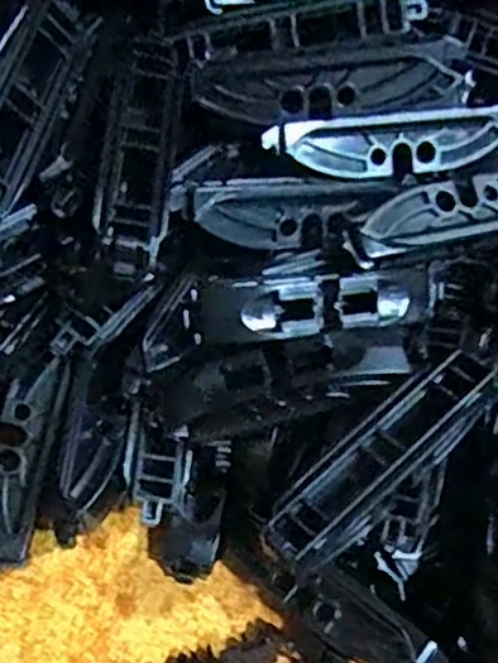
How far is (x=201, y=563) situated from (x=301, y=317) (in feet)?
0.28

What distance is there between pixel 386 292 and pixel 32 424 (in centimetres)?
11.8

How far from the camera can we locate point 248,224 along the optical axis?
0.23 metres

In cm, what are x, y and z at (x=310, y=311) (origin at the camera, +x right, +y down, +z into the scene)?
(1.8, -0.5, 21.9)

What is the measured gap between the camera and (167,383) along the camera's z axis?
225 millimetres

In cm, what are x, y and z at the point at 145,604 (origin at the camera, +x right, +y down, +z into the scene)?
(-3.3, 8.7, 23.3)

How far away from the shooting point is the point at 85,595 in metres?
0.23

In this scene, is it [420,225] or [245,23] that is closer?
[420,225]

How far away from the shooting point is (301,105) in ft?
0.79

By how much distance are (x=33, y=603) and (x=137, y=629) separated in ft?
0.11

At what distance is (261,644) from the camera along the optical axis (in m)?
0.22

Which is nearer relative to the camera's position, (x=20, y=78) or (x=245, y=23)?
(x=20, y=78)

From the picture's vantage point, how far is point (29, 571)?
23.9cm

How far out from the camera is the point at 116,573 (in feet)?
0.79

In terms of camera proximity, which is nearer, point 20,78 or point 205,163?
point 20,78

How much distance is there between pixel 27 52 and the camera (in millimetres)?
219

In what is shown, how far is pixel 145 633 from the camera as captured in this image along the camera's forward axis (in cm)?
22.8

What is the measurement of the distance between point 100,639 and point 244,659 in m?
0.05

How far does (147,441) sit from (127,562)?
0.147 ft

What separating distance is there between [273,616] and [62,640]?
0.07 metres

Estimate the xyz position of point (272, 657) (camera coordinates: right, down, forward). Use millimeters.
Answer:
(7, 98, 219)
